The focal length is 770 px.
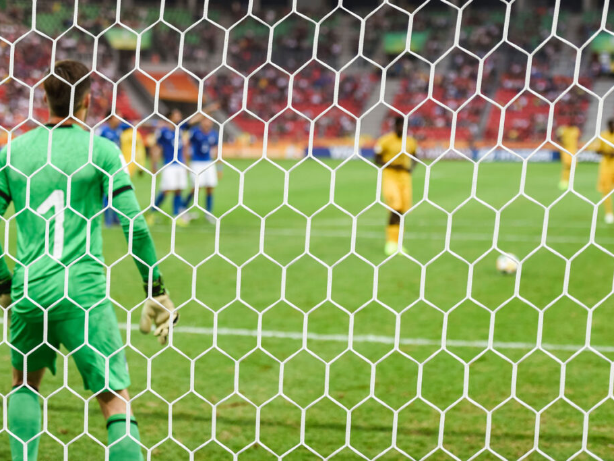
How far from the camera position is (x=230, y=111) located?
3772cm

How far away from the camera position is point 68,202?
2.70 m

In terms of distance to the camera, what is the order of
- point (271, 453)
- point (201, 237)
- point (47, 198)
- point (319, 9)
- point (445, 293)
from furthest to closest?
1. point (319, 9)
2. point (201, 237)
3. point (445, 293)
4. point (271, 453)
5. point (47, 198)

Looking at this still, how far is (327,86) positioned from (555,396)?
34615 millimetres

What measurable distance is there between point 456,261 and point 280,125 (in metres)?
28.8

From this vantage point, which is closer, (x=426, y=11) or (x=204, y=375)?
(x=204, y=375)

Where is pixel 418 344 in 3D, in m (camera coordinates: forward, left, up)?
(4.91, -0.71, -0.72)

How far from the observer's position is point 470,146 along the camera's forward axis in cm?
3084

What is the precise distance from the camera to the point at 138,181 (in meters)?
18.0

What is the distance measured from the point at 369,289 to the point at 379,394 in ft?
9.01

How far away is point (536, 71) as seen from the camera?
36005mm

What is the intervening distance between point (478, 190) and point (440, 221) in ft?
18.2

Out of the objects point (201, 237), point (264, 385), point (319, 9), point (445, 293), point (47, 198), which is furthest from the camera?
point (319, 9)

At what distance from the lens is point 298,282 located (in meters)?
6.95

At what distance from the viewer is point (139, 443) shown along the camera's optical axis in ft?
8.96

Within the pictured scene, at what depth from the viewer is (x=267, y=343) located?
4.91 m

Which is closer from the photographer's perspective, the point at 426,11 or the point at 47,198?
the point at 47,198

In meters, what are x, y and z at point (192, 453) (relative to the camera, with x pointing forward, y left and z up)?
(2.80, 0.42, -0.81)

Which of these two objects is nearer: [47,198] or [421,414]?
[47,198]

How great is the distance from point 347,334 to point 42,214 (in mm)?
2872

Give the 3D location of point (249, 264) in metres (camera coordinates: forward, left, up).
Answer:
(7.79, 0.58, -0.35)

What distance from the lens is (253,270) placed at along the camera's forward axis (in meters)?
7.47

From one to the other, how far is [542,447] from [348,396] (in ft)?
3.37
